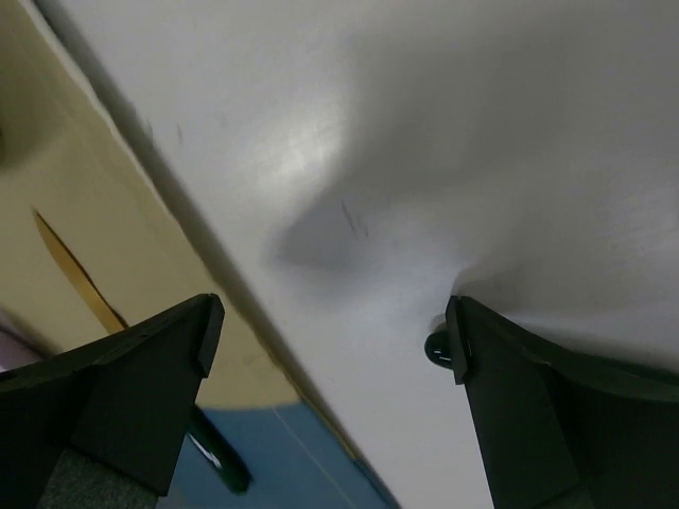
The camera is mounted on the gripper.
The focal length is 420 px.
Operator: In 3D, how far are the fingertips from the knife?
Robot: 149mm
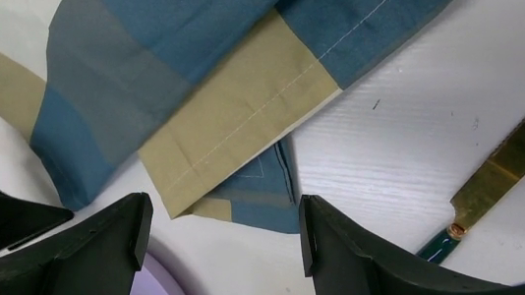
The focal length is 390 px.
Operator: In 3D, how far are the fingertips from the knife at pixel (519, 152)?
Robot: 136mm
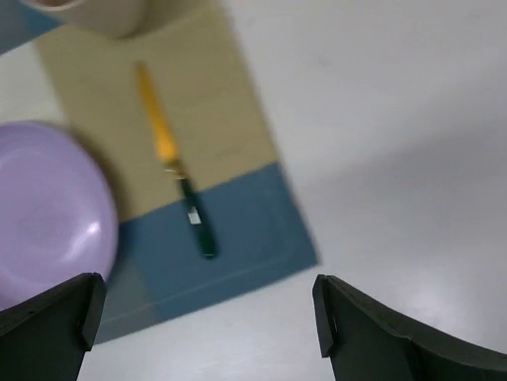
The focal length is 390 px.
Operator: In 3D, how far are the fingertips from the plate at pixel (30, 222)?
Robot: 326mm
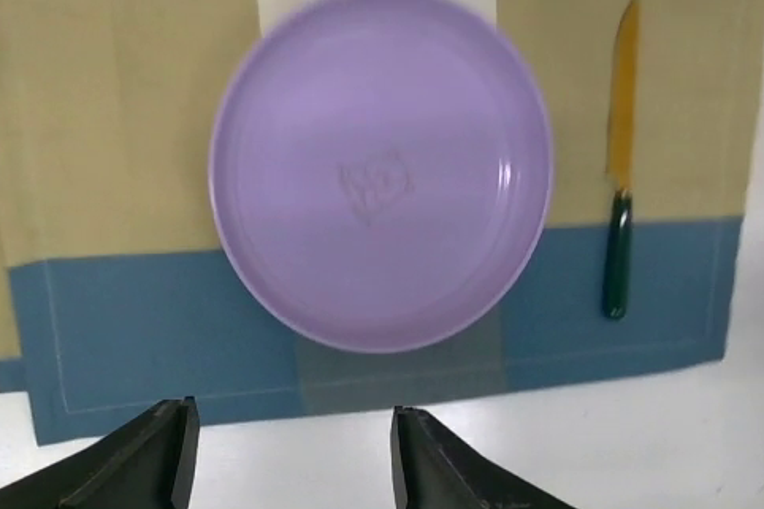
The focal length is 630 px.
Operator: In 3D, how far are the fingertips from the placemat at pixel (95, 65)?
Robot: 267mm
